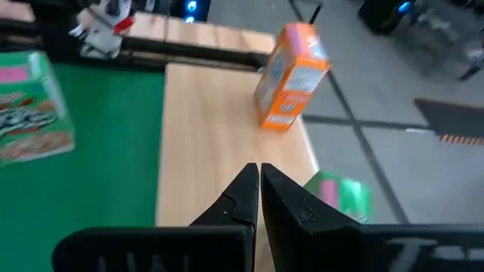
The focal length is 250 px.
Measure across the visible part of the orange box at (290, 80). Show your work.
Physical size ≈ 13.3 cm
Endpoints: (270, 127), (314, 28)
Size in the image = √((314 - 270)² + (127 - 28)²) = 108 px
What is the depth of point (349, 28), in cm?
271.8
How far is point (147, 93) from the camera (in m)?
0.393
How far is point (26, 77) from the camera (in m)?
0.211
